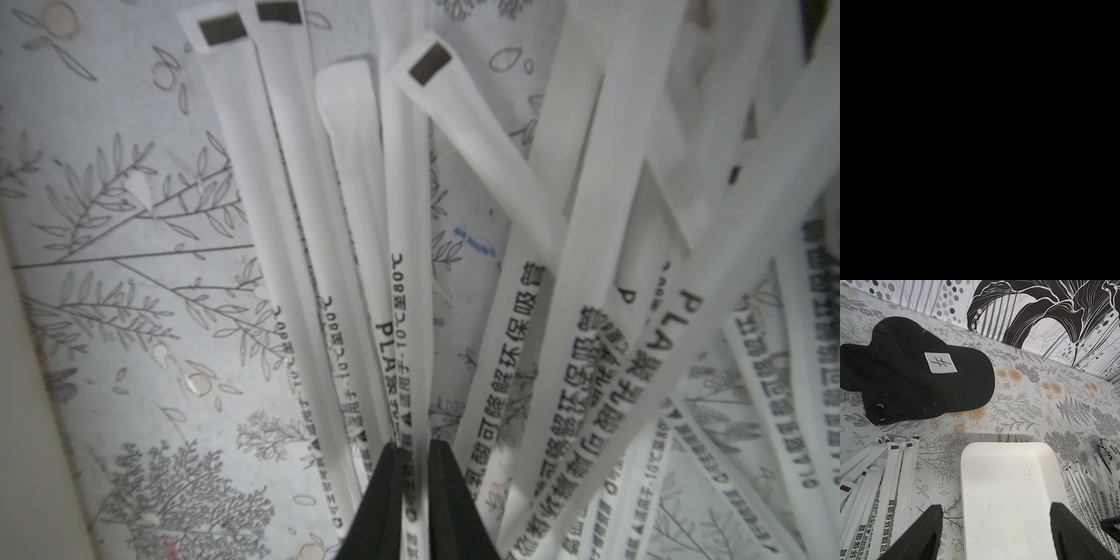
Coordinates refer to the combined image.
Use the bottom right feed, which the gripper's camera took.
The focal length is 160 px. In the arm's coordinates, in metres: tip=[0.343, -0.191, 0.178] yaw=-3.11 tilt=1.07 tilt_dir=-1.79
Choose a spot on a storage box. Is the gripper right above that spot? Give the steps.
Storage box: at (1006, 485)
Spot straight below the gripper: (945, 518)
Offset right in the image ≈ 0.097 m
Offset up in the image ≈ 0.046 m
Image right, in the arm's axes = (cos(yaw), sin(yaw)) = (cos(-3.11), sin(-3.11)) = (-1.000, -0.032)
Image up, in the arm's axes = (-sin(yaw), cos(yaw)) = (0.032, -1.000)
Move = offset right × image right + offset up × image up = 0.097 × (-1.000, -0.032) + 0.046 × (0.032, -1.000) = (-0.096, -0.049) m
Target = tip + move = (0.343, -0.191) + (-0.096, -0.049) = (0.247, -0.240) m
Length of the move = √((-0.096)² + (-0.049)²) = 0.108 m
Lined up (within 0.02 m)? 0.108 ≥ 0.02, so no
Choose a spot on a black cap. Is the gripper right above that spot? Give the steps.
Black cap: at (912, 376)
Spot straight below the gripper: (945, 518)
Offset right in the image ≈ -0.081 m
Offset up in the image ≈ 0.157 m
Image right, in the arm's axes = (cos(yaw), sin(yaw)) = (cos(-3.11), sin(-3.11)) = (-1.000, -0.032)
Image up, in the arm's axes = (-sin(yaw), cos(yaw)) = (0.032, -1.000)
Move = offset right × image right + offset up × image up = -0.081 × (-1.000, -0.032) + 0.157 × (0.032, -1.000) = (0.086, -0.154) m
Target = tip + move = (0.343, -0.191) + (0.086, -0.154) = (0.429, -0.345) m
Length of the move = √(0.086² + (-0.154)²) = 0.176 m
Lined up (within 0.02 m)? 0.176 ≥ 0.02, so no
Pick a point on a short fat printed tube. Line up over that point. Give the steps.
Short fat printed tube: at (1109, 454)
Spot straight below the gripper: (945, 518)
Offset right in the image ≈ 0.386 m
Offset up in the image ≈ 0.133 m
Image right, in the arm's axes = (cos(yaw), sin(yaw)) = (cos(-3.11), sin(-3.11)) = (-1.000, -0.032)
Image up, in the arm's axes = (-sin(yaw), cos(yaw)) = (0.032, -1.000)
Move = offset right × image right + offset up × image up = 0.386 × (-1.000, -0.032) + 0.133 × (0.032, -1.000) = (-0.382, -0.145) m
Target = tip + move = (0.343, -0.191) + (-0.382, -0.145) = (-0.039, -0.336) m
Length of the move = √((-0.382)² + (-0.145)²) = 0.409 m
Lined up before moving (within 0.02 m)? 0.409 ≥ 0.02, so no
